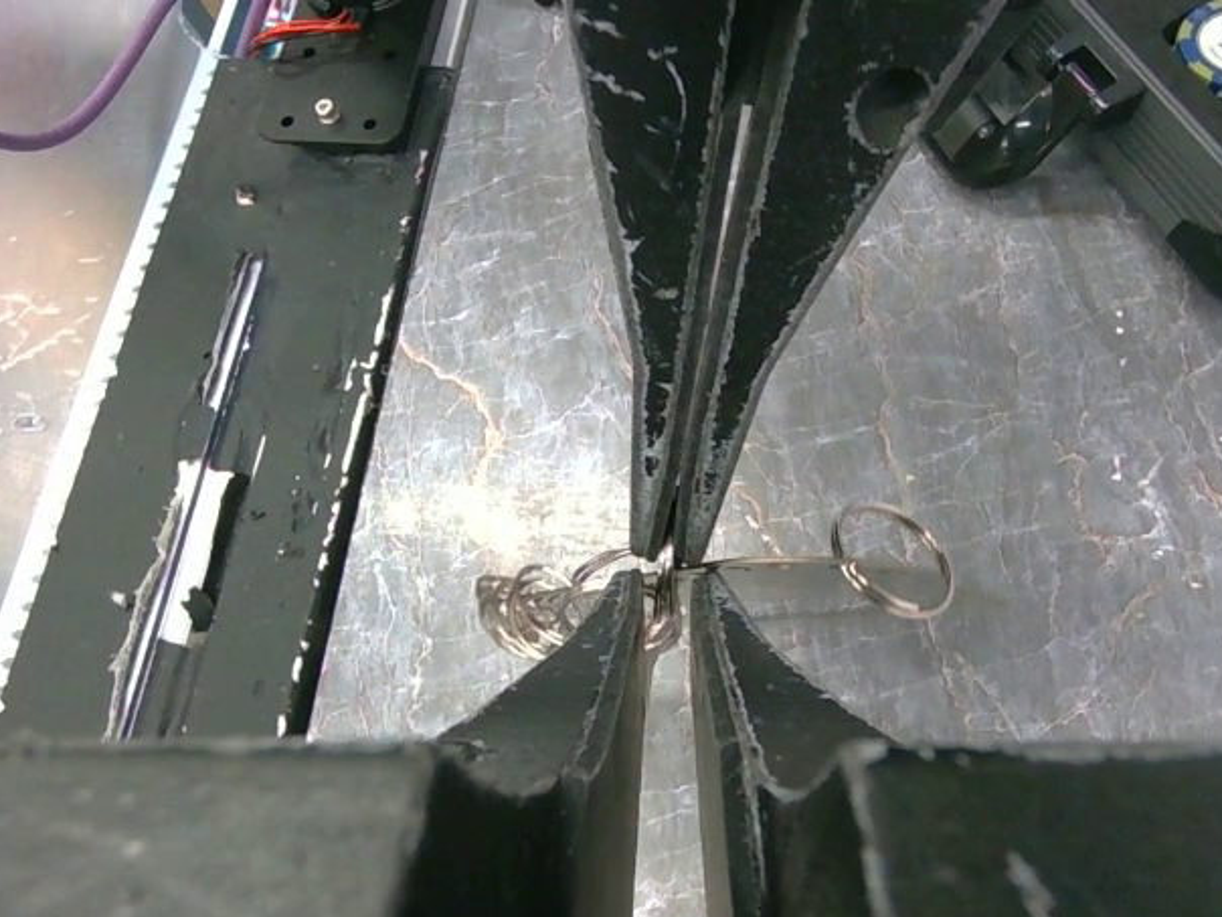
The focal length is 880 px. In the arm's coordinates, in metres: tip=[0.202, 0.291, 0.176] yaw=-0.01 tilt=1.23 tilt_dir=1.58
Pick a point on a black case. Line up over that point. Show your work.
Black case: at (1176, 142)
Going straight down, the gripper lands at: (700, 694)
Error right in the image ≈ 0.172 m
Error up in the image ≈ 0.182 m
Image right, in the arm's axes = (cos(yaw), sin(yaw)) = (cos(-0.01), sin(-0.01)) = (1.000, -0.010)
Image up, in the arm's axes = (-sin(yaw), cos(yaw)) = (0.010, 1.000)
Move = error right × image right + error up × image up = 0.172 × (1.000, -0.010) + 0.182 × (0.010, 1.000) = (0.174, 0.180) m
New position = tip + move = (0.202, 0.291) + (0.174, 0.180) = (0.376, 0.471) m
Length of the move = √(0.174² + 0.180²) = 0.250 m
Lined up already (within 0.02 m)? 0.250 ≥ 0.02, so no
